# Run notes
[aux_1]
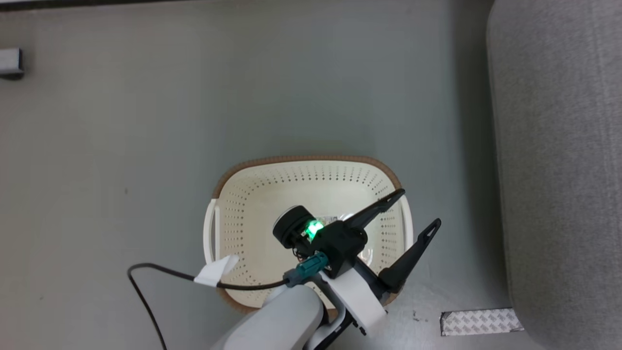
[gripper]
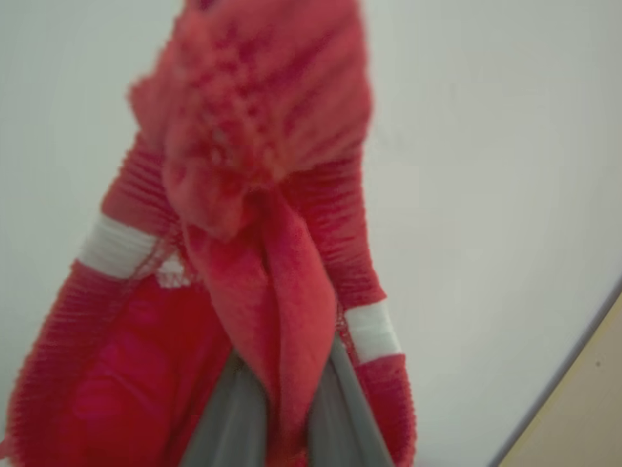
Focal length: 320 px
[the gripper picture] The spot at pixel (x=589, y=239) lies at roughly 54 cm from the camera.
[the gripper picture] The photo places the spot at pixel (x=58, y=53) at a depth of 25 cm.
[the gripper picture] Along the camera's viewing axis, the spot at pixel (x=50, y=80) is 25 cm out.
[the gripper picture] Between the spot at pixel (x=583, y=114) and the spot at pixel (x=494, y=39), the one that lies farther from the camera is the spot at pixel (x=583, y=114).
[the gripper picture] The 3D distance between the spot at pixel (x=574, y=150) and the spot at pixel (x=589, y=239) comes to 18 cm.
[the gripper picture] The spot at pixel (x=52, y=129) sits 26 cm from the camera.
